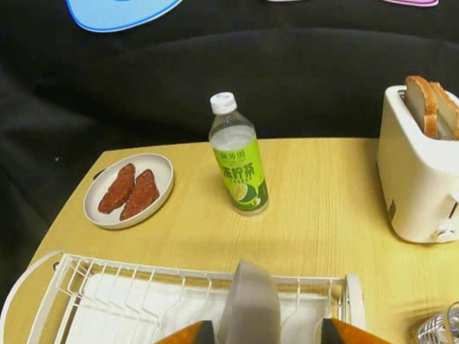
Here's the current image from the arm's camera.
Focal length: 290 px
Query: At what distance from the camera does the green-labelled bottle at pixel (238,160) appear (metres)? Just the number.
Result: 0.355
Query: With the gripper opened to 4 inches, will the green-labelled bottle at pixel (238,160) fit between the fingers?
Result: yes
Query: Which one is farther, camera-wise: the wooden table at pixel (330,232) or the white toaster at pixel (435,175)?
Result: wooden table
